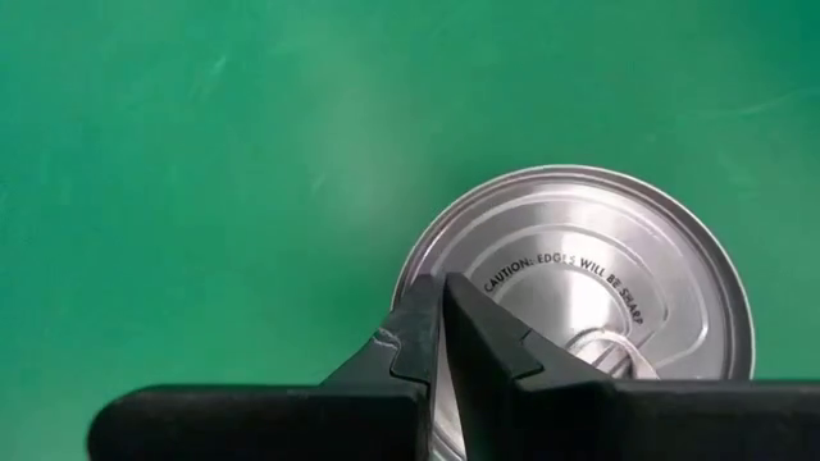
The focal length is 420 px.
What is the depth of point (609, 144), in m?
0.108
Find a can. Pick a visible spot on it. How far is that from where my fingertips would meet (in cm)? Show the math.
Where the fingertips would meet: pixel (448, 298), depth ≈ 10.9 cm
Can: pixel (573, 242), depth ≈ 10.8 cm
Forward = object depth - fingertip depth = 10.8 - 10.9 = -0.1 cm
Right of the fingertips ≈ 3.2 cm
Down from the fingertips ≈ -1.4 cm
Total distance = √(forward² + right² + down²) = √((-0.1)² + 3.2² + (-1.4)²) = 3.5 cm
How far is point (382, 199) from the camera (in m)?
0.114
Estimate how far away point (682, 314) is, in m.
0.106
